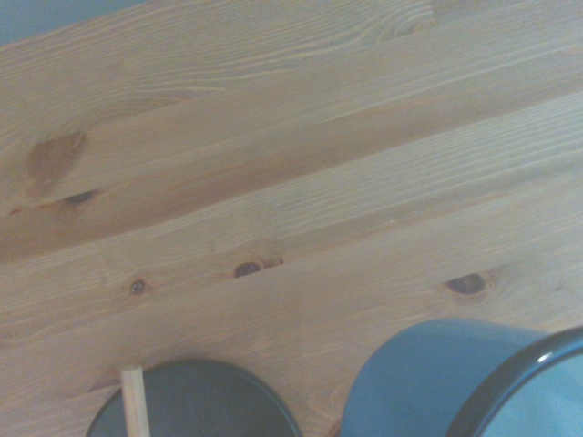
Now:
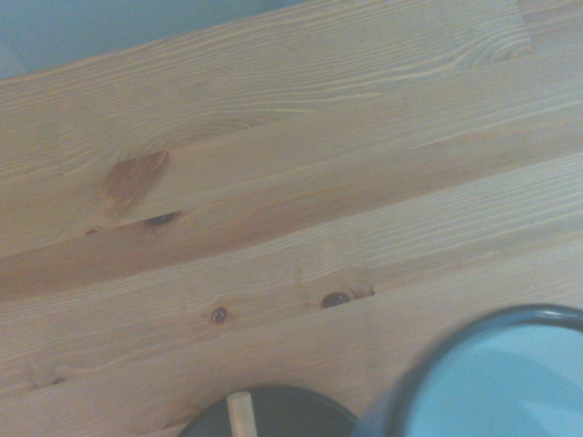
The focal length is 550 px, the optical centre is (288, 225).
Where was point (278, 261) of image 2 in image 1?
[192, 235]
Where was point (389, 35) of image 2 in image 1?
[297, 11]
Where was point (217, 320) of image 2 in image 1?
[135, 292]
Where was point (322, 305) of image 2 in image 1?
[235, 274]
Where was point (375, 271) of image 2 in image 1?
[284, 241]
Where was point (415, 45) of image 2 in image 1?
[322, 21]
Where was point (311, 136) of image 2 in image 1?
[222, 113]
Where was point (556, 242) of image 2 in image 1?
[452, 208]
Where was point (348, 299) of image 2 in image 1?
[259, 268]
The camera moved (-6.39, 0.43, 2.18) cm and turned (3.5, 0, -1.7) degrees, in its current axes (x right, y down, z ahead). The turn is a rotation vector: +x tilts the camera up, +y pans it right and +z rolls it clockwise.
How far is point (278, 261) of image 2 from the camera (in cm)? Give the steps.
Match in image 1: (192, 235)
Lens distortion: small
Without the rotation = (192, 235) rotated by (-3.5, 0, 1.7) degrees = (191, 266)
Shift in x = 191 − 278 = -87 px
Pixels from centre = 191 − 288 = -97 px
Depth = (focal length × move right − pixels from centre × move ahead) ÷ shift = (550 × (-6.39) − (-97) × 2.18) ÷ (-87) = (-3514.5 − (-211.46)) ÷ (-87) = -3303.04 ÷ (-87) = 38.0 cm
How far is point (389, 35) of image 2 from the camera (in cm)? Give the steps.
Match in image 1: (297, 11)
Lens distortion: small
Without the rotation = (297, 11) rotated by (-3.5, 0, 1.7) degrees = (303, 49)
Shift in x = 303 − 389 = -86 px
Pixels from centre = 303 − 288 = 15 px
Depth = (focal length × move right − pixels from centre × move ahead) ÷ shift = (550 × (-6.39) − 15 × 2.18) ÷ (-86) = (-3514.5 − 32.7) ÷ (-86) = -3547.2 ÷ (-86) = 41.2 cm
